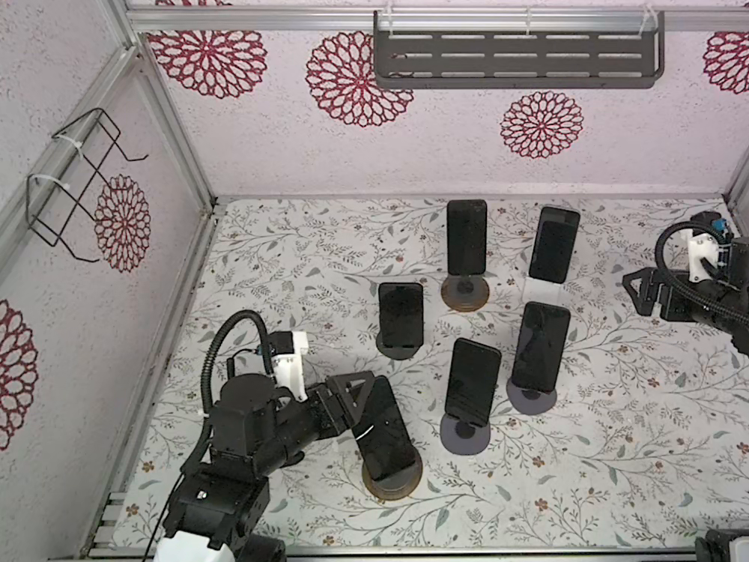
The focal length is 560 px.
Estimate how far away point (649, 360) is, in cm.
98.8
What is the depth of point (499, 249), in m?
1.152
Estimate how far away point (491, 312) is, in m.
1.049
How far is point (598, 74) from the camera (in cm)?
95.8
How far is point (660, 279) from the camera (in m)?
0.738
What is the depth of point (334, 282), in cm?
109.8
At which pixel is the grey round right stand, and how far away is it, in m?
(527, 400), 0.937 m
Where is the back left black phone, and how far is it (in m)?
(467, 226), 0.976 m
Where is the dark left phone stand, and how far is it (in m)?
(392, 345), 0.961 m
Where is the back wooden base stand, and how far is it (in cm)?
(462, 293), 107.4 cm
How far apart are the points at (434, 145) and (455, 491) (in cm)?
68.2
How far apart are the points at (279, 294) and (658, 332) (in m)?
0.719
